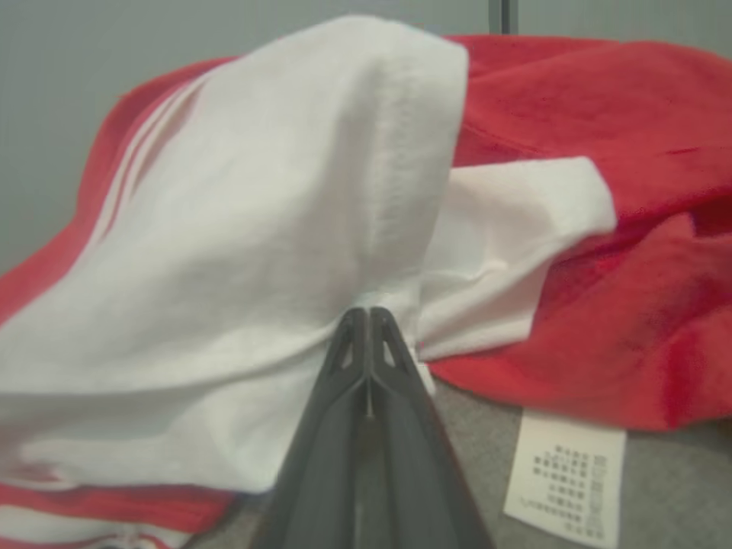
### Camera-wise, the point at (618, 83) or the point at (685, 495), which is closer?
point at (685, 495)

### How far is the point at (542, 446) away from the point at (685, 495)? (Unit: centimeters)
3.4

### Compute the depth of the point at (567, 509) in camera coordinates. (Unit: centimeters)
8.3

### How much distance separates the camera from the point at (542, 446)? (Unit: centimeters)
9.2

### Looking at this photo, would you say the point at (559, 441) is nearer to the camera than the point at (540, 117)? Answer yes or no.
yes

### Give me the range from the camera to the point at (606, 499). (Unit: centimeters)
8.2

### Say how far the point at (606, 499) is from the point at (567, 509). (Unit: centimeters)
0.9

